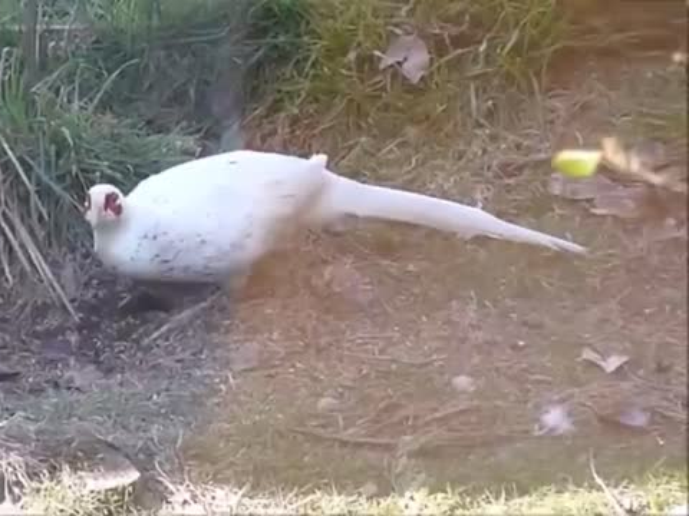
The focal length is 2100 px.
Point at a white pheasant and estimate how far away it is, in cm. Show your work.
Location: (256, 215)
Edges: (88, 220), (579, 245)
Size in pixels = √((579 - 88)² + (245 - 220)²) = 492 px
True size ≈ 71.4 cm
Distance = focal length × true size / size in pixels = 2100 × 71.4 / 492 = 304.8 cm
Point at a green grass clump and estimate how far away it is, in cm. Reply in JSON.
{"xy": [25, 148], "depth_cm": 319.5}
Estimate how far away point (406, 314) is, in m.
3.022
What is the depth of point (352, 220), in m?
3.132
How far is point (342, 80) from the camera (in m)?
3.399
